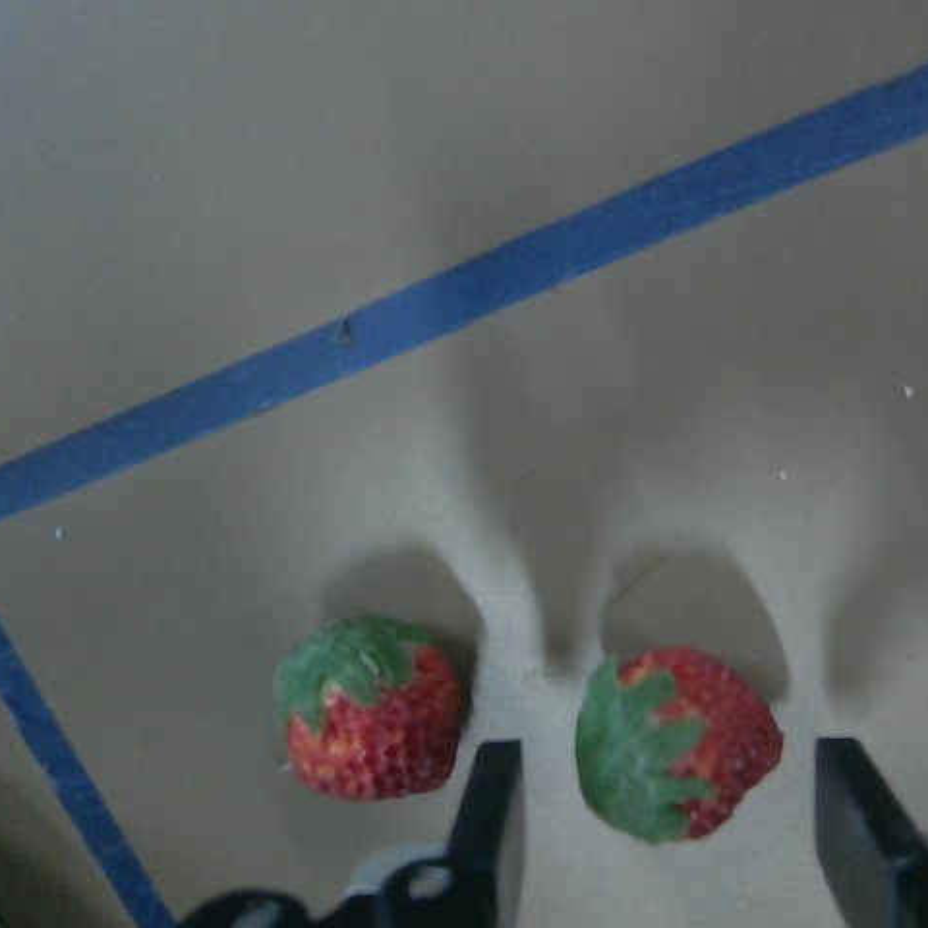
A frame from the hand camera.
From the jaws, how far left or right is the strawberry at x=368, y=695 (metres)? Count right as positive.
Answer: -0.051
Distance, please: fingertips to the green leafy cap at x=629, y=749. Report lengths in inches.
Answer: 0.8
